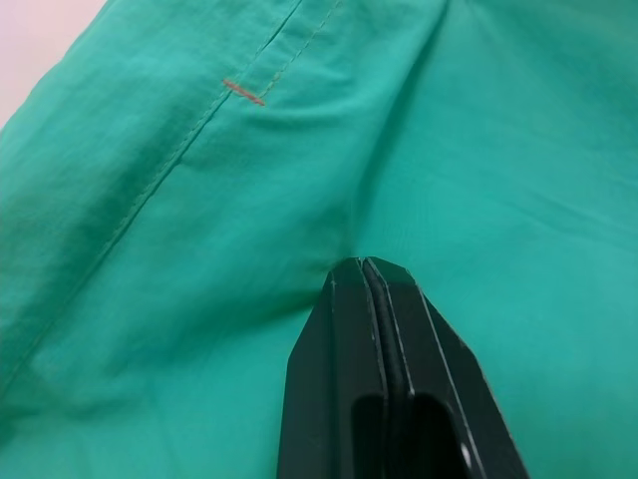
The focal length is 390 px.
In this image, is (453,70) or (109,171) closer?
(109,171)

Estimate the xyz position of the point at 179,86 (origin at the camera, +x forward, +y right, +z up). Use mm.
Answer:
(82, -29, 32)

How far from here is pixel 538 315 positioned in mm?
95

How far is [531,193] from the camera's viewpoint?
0.356 ft

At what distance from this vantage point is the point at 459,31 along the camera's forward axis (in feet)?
0.390

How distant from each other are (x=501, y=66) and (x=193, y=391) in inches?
4.84

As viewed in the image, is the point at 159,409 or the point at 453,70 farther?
the point at 453,70

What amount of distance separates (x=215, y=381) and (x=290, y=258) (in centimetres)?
2.9

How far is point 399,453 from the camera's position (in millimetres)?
61

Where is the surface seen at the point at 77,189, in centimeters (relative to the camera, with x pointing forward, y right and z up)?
(7.2, -4.5, 0.9)

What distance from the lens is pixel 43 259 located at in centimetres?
7.0

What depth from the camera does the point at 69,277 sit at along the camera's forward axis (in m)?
0.071

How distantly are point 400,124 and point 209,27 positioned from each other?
2.10 inches

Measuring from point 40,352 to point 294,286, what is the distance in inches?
1.91

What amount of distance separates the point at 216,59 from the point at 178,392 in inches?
2.78

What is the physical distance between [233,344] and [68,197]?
4.2 cm

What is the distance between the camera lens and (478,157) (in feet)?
0.365

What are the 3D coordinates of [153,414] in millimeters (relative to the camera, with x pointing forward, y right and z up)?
(75, -32, -34)

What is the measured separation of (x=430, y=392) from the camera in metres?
0.057

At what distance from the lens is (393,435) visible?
0.060m
